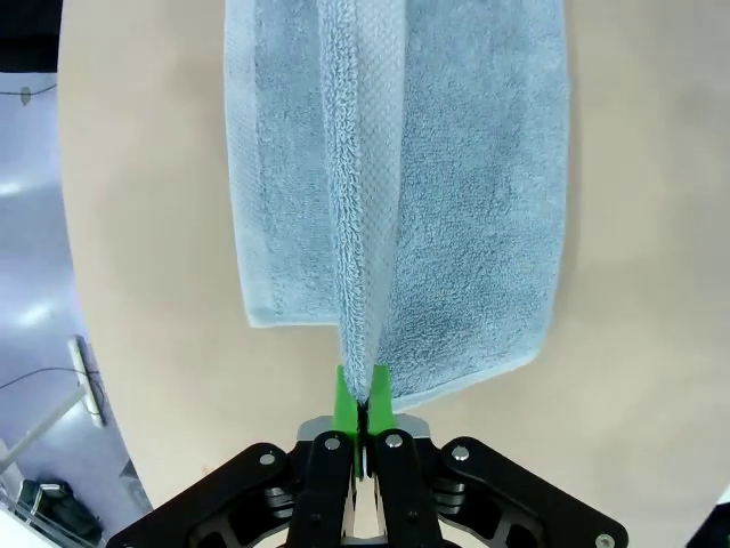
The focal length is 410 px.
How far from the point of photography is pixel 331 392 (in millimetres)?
264

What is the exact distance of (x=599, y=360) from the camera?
22.5 centimetres

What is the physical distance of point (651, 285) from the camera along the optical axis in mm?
203

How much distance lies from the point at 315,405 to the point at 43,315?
1.963 metres

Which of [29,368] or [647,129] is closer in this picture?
[647,129]

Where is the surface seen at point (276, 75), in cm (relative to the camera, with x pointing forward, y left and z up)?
(19.4, 4.5, 10.7)

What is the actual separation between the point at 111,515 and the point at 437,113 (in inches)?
122.71

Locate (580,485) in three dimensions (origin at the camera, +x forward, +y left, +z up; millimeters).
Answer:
(263, -167, -158)

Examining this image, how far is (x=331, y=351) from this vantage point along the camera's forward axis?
0.253 meters

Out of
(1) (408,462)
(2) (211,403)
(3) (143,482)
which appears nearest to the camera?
(1) (408,462)

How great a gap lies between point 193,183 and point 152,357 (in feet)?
0.467

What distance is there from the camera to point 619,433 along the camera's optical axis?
0.241 m

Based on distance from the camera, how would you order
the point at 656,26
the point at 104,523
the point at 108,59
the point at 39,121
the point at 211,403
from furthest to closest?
the point at 104,523 > the point at 39,121 > the point at 211,403 > the point at 108,59 > the point at 656,26

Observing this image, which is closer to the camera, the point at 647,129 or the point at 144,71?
the point at 647,129

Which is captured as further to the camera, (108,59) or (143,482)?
(143,482)

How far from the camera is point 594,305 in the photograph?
21.4 cm

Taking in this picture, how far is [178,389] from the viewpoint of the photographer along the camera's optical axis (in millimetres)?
291

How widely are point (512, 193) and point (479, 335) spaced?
76 mm

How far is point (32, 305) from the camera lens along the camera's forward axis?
1.546m

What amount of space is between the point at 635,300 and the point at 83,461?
2.768 metres

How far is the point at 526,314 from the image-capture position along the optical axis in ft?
0.690

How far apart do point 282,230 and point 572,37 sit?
0.615 feet

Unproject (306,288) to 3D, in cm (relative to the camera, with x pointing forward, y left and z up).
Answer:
(23.4, 3.3, -0.4)
